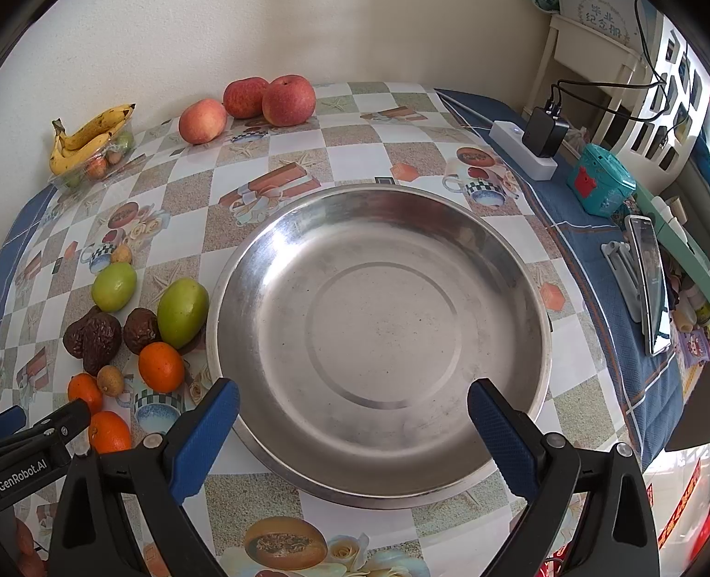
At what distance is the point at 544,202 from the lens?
269 millimetres

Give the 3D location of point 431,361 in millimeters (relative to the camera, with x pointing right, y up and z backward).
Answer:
(53, -49, -185)

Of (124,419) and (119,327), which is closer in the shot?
(124,419)

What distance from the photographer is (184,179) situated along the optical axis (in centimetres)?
27.2

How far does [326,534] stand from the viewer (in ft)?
0.397

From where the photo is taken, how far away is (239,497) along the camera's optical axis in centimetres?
13.1

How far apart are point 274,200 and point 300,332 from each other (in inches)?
5.33

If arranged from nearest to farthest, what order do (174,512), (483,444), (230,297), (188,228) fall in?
(174,512) → (483,444) → (230,297) → (188,228)

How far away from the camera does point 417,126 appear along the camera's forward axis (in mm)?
335

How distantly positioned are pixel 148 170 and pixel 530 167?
0.520 m

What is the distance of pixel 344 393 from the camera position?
0.565 feet

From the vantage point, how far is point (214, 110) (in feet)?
0.962

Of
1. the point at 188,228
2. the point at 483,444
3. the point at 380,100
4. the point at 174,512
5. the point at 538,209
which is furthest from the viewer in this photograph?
the point at 380,100

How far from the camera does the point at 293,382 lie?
174 millimetres

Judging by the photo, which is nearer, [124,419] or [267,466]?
[267,466]

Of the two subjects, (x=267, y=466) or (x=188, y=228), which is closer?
(x=267, y=466)

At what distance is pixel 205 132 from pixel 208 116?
0.023 metres

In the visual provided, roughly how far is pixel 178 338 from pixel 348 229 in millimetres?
157

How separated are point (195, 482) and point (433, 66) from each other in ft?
2.058

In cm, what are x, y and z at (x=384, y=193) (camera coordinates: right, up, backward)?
(2.4, 7.8, -22.4)

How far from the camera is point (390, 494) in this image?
0.117 m

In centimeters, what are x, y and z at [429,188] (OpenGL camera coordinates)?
(7.6, 10.2, -27.0)

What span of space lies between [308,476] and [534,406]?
0.447 feet
